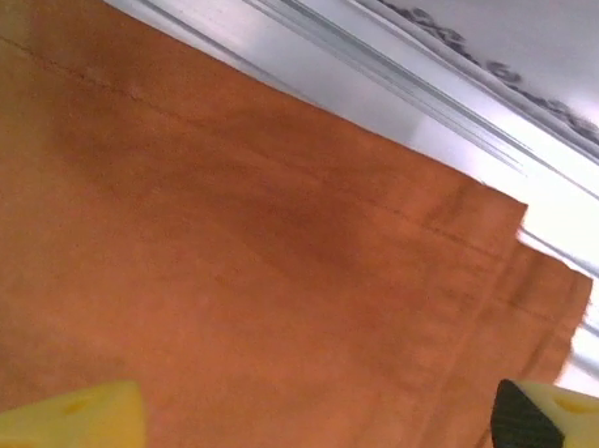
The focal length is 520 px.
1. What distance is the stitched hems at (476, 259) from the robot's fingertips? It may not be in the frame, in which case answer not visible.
0.086 metres
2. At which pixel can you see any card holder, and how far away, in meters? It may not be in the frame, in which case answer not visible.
not visible
